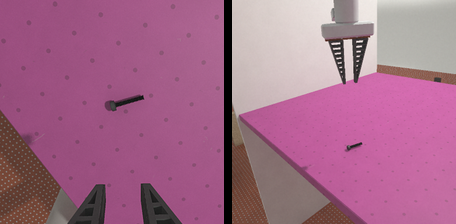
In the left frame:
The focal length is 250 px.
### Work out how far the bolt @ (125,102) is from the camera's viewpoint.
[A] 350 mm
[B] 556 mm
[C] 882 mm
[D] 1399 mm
[A] 350 mm

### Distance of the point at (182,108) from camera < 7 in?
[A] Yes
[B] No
[B] No

